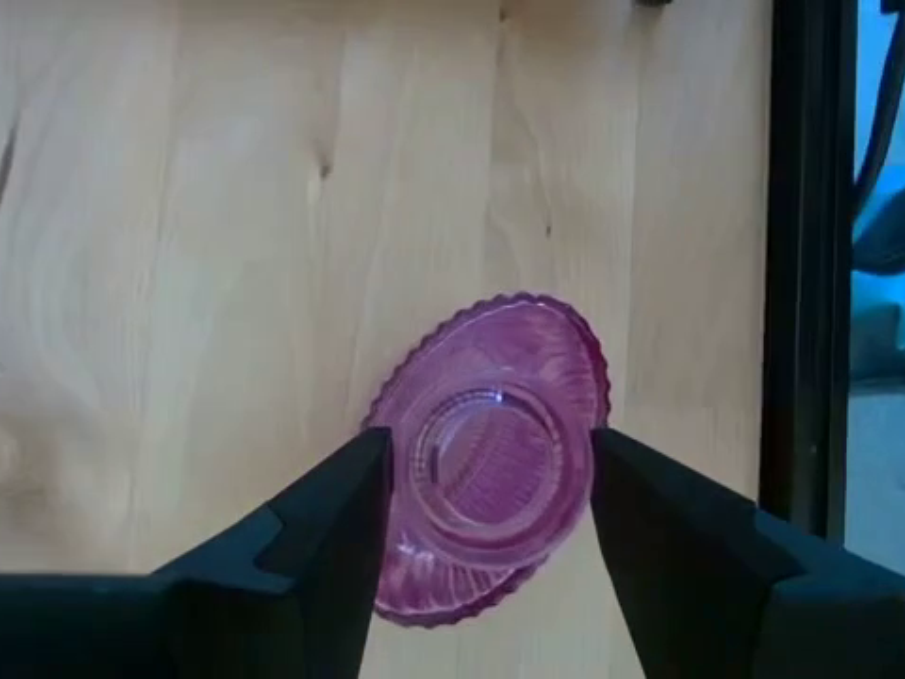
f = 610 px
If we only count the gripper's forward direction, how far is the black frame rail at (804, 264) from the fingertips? 9.5 centimetres.
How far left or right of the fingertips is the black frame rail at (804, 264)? Right 10.9 centimetres.
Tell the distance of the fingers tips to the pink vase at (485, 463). 0.3 centimetres.
